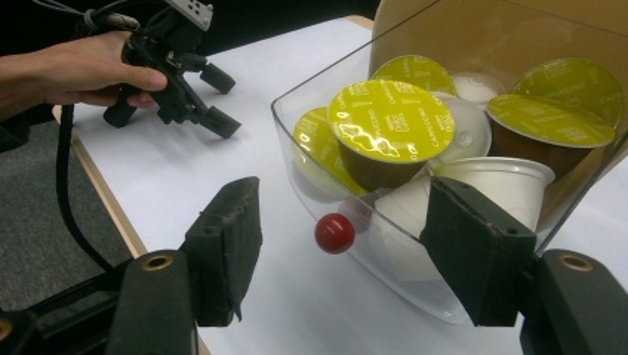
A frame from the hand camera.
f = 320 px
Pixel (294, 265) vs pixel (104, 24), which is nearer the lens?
pixel (294, 265)

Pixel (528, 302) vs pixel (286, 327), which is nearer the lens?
pixel (528, 302)

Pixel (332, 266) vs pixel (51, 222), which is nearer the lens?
pixel (332, 266)

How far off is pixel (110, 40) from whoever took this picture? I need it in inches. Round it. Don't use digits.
twelve inches

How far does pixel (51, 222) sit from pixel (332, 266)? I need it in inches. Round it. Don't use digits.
forty-five inches

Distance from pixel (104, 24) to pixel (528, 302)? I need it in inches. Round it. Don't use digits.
fifteen inches

